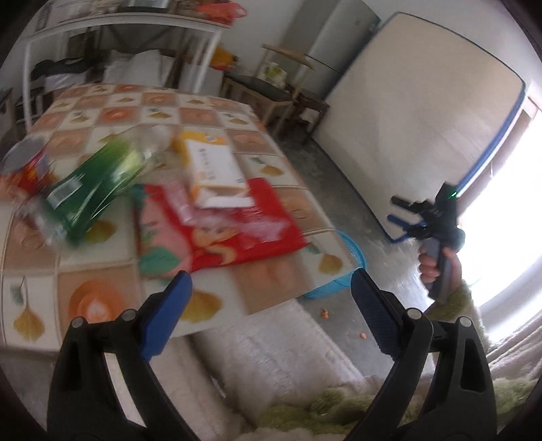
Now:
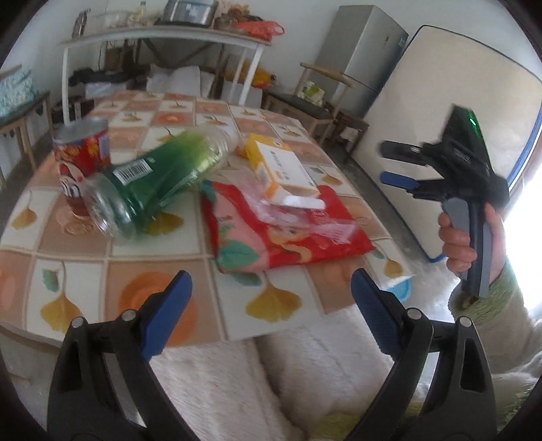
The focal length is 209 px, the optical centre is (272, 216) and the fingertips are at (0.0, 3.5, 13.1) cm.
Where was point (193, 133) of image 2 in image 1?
[121, 140]
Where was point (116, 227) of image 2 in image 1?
[60, 241]
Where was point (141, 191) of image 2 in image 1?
[72, 208]
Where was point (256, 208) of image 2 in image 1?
[179, 212]
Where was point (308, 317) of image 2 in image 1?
[231, 317]
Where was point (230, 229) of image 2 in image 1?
[155, 235]
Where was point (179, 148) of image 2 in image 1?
[108, 158]
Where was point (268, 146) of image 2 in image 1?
[200, 142]
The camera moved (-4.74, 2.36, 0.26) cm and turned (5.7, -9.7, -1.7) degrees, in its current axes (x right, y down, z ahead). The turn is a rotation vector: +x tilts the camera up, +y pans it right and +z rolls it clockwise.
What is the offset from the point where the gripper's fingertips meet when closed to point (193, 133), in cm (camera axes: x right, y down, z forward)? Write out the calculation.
Same point in image 1: (121, 140)
Lens distortion: too large to triangulate
Depth ~ 21.5 cm
Right of the camera ~ -9.0 cm
Down from the camera ~ -9.5 cm
Offset = (right, down, depth) - fingertips = (-9.0, -9.5, 21.5) - (0.0, 3.5, 13.1) = (-9.0, -13.0, 8.4) cm
Between the fingers? no
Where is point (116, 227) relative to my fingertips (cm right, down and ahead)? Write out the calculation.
Same point in image 1: (60, 241)
Lens distortion: too large to triangulate
Depth ~ 13.3 cm
Right of the camera ~ -12.5 cm
Down from the camera ~ 0.9 cm
Offset = (right, down, depth) - fingertips = (-12.5, 0.9, 13.3) - (0.0, 3.5, 13.1) = (-12.5, -2.6, 0.2) cm
Between the fingers? no
